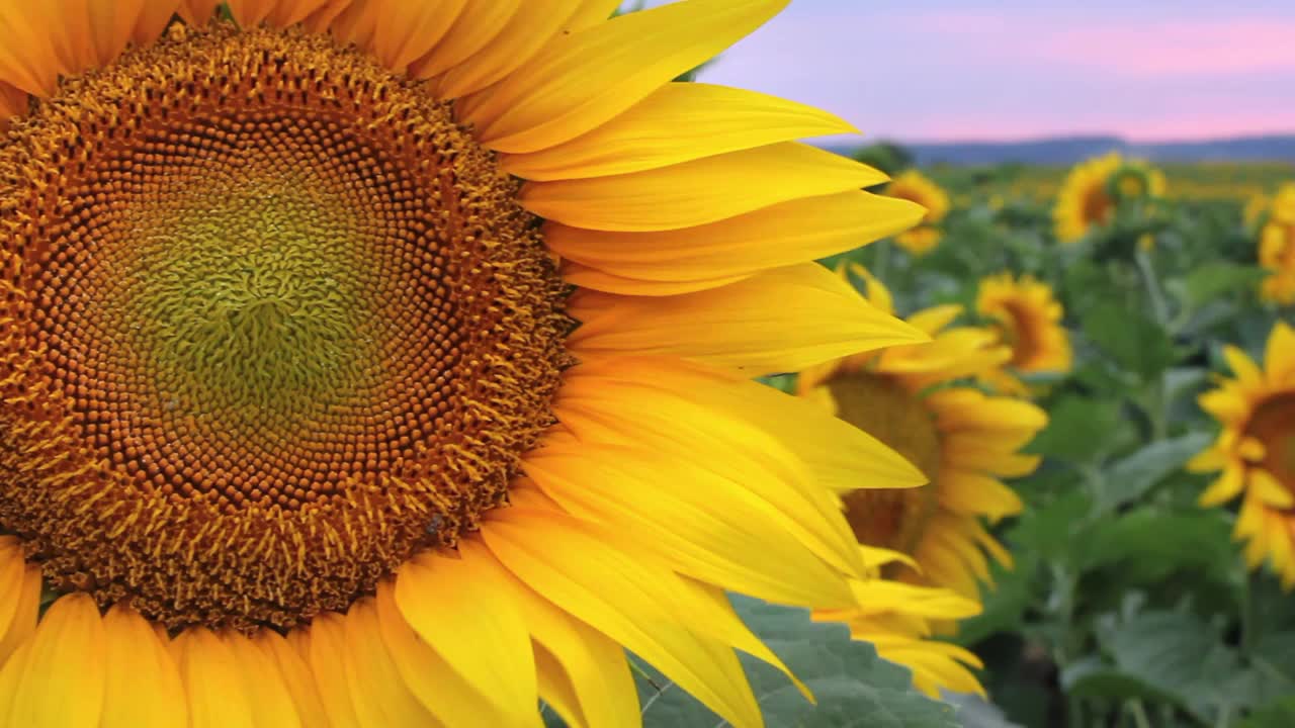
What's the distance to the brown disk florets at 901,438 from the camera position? 123.1 cm
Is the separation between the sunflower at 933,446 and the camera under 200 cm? Yes
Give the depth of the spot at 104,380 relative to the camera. 76.5 cm
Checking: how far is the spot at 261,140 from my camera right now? 78.9 cm
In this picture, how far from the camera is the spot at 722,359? 77.8 cm
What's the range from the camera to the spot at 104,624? 75.9 cm
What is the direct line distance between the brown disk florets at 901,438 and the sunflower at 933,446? 4.6 cm
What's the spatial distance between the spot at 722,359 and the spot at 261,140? 21.1 cm
